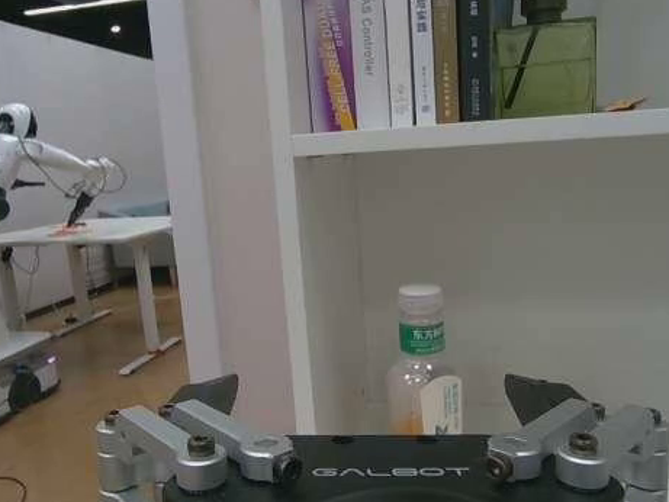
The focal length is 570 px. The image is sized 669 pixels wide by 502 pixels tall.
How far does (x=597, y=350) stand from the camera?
26.82 inches

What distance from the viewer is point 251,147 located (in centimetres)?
75.1

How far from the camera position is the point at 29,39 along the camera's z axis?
437.2 cm

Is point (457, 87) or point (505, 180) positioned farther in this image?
point (505, 180)

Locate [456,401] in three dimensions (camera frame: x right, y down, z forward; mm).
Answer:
(111, 137, 515)

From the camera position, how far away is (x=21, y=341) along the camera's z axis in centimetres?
269.0

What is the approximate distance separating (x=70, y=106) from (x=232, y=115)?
15.023 feet

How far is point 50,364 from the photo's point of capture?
2.815m

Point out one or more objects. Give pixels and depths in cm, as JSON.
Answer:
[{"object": "green-capped bottle", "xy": [424, 369], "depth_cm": 51.0}]

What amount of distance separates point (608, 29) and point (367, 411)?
53.0cm

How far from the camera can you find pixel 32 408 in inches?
105.88

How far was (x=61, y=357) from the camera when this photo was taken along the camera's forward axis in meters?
3.396

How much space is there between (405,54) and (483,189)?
9.44 inches

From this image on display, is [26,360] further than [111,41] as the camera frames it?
No

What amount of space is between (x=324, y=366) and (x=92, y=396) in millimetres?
2577

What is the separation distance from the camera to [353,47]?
0.511 m

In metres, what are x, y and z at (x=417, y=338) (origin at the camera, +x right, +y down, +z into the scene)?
(0.074, 0.079, 0.509)

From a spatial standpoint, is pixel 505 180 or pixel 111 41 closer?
pixel 505 180
